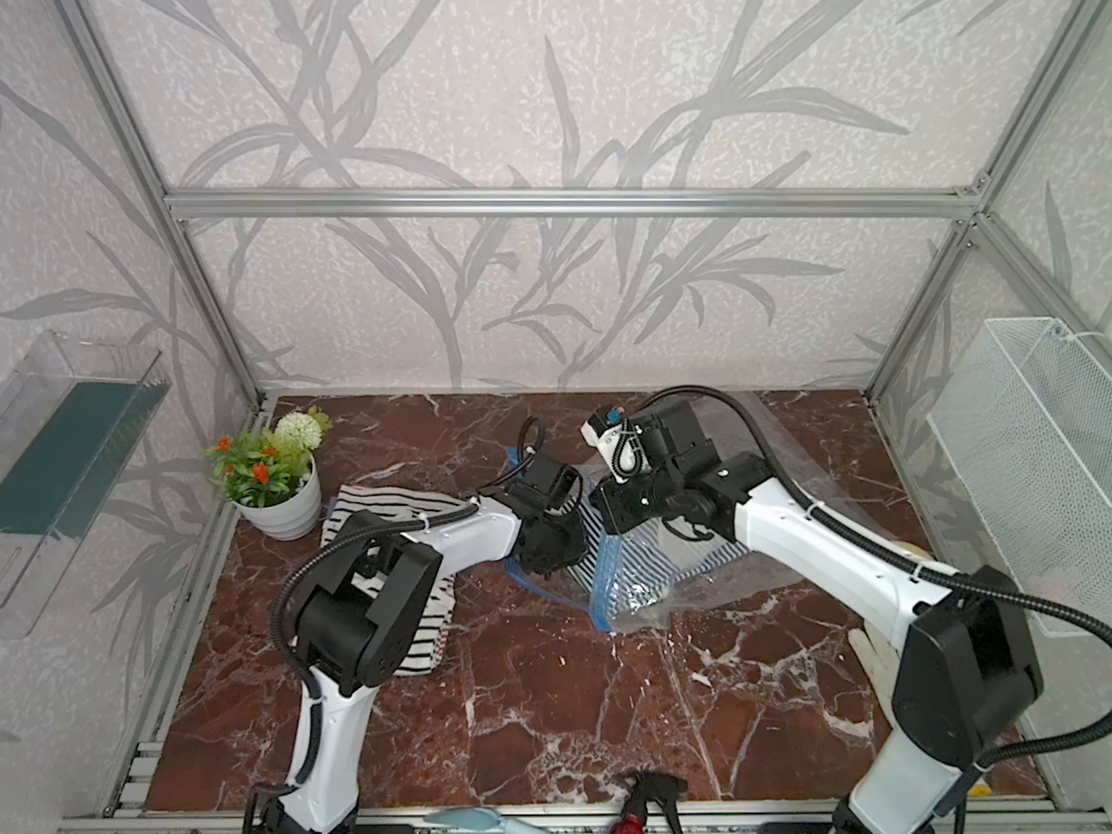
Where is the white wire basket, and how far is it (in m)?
(1086, 505), 0.656 m
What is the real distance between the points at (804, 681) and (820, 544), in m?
0.436
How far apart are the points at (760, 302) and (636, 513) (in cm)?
56.2
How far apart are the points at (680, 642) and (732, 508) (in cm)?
38.9
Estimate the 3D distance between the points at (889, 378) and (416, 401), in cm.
88.0
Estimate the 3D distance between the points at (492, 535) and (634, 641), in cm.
35.3
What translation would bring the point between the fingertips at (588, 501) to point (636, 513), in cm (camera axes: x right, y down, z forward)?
4.7, 0.7, -10.6
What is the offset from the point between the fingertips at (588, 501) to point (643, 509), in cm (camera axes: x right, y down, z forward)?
5.3, 0.1, -12.3
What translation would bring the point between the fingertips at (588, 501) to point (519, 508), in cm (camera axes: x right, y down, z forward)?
-8.9, -0.1, -11.6
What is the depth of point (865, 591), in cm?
51.2
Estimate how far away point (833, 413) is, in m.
1.209
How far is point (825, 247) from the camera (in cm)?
105.1
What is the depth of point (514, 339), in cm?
118.3
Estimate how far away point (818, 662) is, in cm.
90.7
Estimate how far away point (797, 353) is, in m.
1.221
